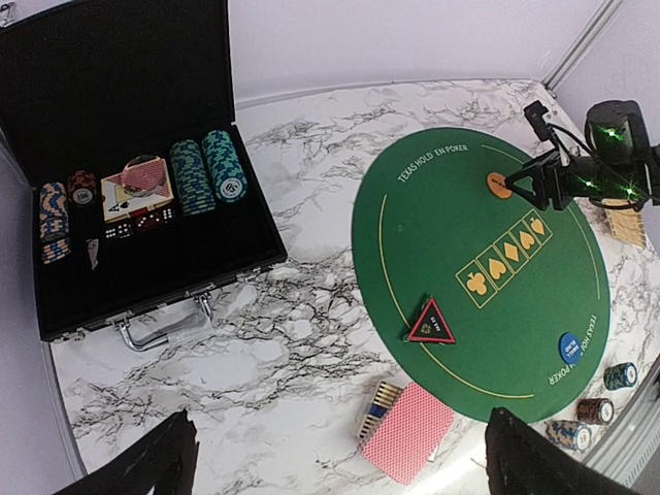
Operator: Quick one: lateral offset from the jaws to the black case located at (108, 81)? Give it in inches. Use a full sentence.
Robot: Taken left-right from the claw, the black case located at (108, 81) is located 10.2 in to the left.
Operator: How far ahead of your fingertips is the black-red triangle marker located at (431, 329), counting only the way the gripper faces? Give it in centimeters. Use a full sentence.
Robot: The fingertips would draw level with the black-red triangle marker located at (431, 329) after a forward move of 25.7 cm.
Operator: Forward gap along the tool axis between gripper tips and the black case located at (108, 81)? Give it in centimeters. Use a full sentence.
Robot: The axial distance from the jaws to the black case located at (108, 81) is 29.3 cm.
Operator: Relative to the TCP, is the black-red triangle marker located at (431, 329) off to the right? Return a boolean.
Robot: true
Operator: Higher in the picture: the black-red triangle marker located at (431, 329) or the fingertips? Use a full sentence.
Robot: The black-red triangle marker located at (431, 329) is higher in the picture.
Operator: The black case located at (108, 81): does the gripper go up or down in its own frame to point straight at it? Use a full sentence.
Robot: To aim directly at the black case located at (108, 81), the end effector must shift, in its own frame, up.
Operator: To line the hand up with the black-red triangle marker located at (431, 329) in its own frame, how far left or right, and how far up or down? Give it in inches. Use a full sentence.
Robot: The in-plane displacement from the gripper axis to the black-red triangle marker located at (431, 329) amounts to 4.3 in to the right and 6.1 in down.
